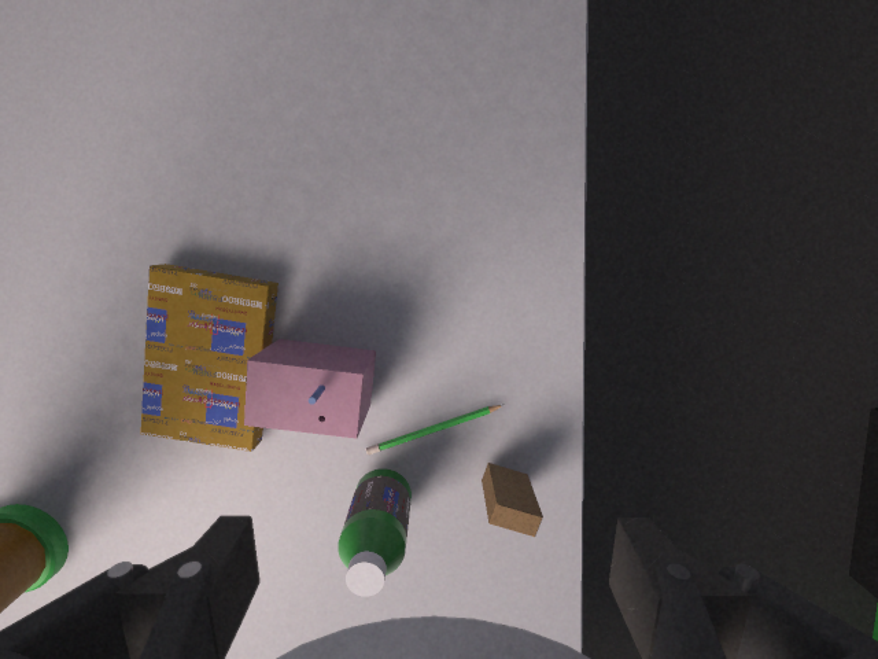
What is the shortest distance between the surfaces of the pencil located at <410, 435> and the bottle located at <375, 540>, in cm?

1.9

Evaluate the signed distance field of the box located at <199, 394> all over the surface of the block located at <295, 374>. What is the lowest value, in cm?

0.6

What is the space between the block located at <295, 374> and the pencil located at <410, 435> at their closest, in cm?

3.9

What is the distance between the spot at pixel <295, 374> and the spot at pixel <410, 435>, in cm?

14.1

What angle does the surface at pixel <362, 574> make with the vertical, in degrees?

90

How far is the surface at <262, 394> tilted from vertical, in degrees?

90

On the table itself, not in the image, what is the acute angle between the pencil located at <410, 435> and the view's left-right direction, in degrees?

20

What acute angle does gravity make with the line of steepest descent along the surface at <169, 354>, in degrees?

90

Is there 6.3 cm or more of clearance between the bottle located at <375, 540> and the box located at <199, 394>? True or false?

True

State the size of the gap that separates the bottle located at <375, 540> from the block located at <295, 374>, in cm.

6.7

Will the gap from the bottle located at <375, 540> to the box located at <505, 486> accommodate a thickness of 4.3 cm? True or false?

True

